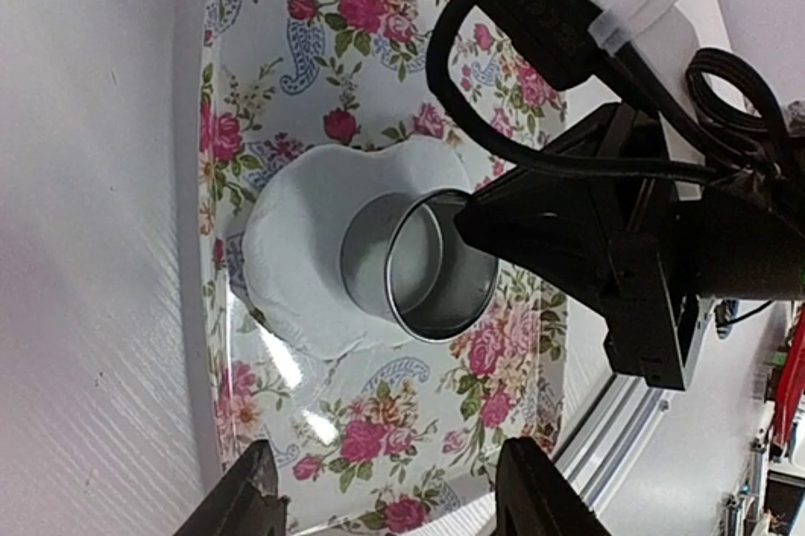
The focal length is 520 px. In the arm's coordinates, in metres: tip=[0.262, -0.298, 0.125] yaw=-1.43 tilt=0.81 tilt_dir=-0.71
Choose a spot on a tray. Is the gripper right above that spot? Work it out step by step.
Tray: pixel (388, 436)
Where the gripper would land: (220, 353)
Offset right in the picture ≈ 0.086 m
Offset up in the picture ≈ -0.057 m
Picture right, in the arm's axes = (cos(yaw), sin(yaw)) = (cos(-1.43), sin(-1.43)) = (0.140, -0.990)
Picture up, in the arm's axes = (-sin(yaw), cos(yaw)) = (0.990, 0.140)
Move = offset right * picture right + offset up * picture up = 0.086 * (0.140, -0.990) + (-0.057) * (0.990, 0.140) = (-0.044, -0.093) m
Target = tip + move = (0.262, -0.298) + (-0.044, -0.093) = (0.218, -0.391) m
Length of the move = sqrt((-0.044)^2 + (-0.093)^2) = 0.103 m
Lined up (within 0.02 m)? 0.103 >= 0.02, so no
